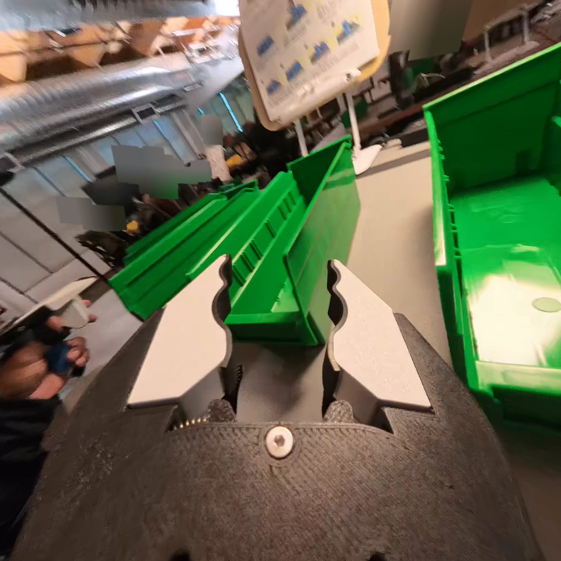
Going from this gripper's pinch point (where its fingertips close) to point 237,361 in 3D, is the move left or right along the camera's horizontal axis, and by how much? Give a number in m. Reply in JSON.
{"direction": "left", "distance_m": 0.044}

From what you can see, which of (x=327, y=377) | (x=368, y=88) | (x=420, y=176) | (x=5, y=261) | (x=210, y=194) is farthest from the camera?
(x=5, y=261)

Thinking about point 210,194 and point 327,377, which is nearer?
point 327,377

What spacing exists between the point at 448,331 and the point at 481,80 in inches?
11.13

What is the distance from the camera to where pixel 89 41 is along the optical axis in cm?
367.3

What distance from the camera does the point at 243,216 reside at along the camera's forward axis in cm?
28.0

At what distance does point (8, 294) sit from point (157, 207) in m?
4.733

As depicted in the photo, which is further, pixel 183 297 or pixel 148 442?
pixel 183 297

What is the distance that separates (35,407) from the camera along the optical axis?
316 mm

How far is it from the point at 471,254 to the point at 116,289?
0.434 metres

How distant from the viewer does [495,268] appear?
18.6cm

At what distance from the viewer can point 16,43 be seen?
3.037 metres

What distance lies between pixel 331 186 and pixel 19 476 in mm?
514

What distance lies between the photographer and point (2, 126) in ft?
12.066

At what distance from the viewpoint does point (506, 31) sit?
4.029ft

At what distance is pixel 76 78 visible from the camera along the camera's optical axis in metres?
3.870

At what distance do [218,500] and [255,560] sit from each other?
1.0 centimetres

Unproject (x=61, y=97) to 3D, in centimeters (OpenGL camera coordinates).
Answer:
(-355.5, 297.1, -382.0)

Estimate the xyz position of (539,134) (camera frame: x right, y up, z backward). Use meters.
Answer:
(0.254, 0.144, -0.231)

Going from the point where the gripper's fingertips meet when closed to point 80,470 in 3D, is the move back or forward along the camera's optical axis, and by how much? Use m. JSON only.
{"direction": "back", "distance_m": 0.104}

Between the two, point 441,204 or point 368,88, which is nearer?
point 441,204

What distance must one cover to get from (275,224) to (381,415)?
0.932 feet

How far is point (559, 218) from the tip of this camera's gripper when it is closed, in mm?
234

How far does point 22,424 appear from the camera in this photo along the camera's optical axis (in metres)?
0.307

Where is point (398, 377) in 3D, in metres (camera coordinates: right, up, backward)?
(0.034, -0.028, -0.069)

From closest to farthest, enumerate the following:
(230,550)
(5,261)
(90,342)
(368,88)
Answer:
1. (230,550)
2. (90,342)
3. (368,88)
4. (5,261)

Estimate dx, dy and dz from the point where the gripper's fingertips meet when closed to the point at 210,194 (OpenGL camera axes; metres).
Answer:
(-0.178, 0.205, -0.447)
